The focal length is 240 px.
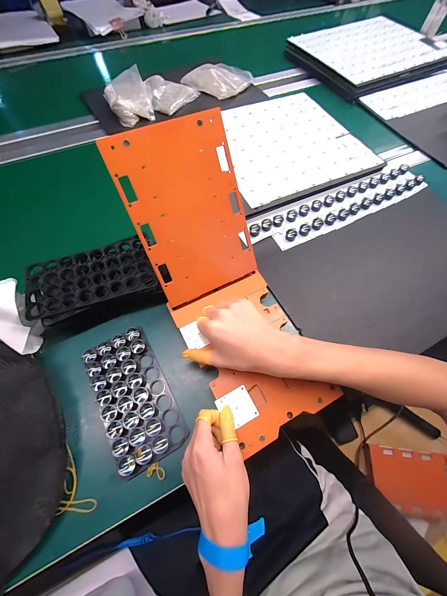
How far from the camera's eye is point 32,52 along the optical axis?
822 millimetres

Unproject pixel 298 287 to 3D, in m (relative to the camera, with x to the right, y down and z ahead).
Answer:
(0.141, -0.020, 0.453)

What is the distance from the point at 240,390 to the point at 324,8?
1.731m

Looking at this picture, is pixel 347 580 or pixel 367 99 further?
pixel 367 99

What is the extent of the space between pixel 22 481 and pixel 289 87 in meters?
1.119

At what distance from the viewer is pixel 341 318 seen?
0.418m

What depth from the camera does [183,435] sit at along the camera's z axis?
1.122 feet

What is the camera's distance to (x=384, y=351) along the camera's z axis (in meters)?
0.327

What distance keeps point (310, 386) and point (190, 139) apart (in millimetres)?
375

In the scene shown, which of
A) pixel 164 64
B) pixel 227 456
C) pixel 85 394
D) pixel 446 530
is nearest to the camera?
pixel 227 456

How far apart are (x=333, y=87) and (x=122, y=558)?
1304 millimetres

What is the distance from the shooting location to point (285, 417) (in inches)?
12.95

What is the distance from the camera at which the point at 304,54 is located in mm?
789

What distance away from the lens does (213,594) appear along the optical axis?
0.807ft

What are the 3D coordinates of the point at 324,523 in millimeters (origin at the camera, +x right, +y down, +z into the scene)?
(166, 369, 393)

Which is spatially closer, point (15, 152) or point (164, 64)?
point (15, 152)

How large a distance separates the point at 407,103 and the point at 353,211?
0.539 metres

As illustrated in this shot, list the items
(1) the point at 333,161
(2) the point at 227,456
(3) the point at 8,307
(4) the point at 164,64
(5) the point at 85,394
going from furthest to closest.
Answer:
(4) the point at 164,64, (1) the point at 333,161, (5) the point at 85,394, (3) the point at 8,307, (2) the point at 227,456

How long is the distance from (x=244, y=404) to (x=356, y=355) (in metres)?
0.162

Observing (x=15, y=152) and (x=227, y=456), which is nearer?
(x=227, y=456)

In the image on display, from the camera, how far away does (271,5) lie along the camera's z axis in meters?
1.838

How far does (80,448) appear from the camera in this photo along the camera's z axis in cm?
33.8

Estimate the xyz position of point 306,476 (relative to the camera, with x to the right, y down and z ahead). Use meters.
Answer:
(0.152, 0.325, 0.439)
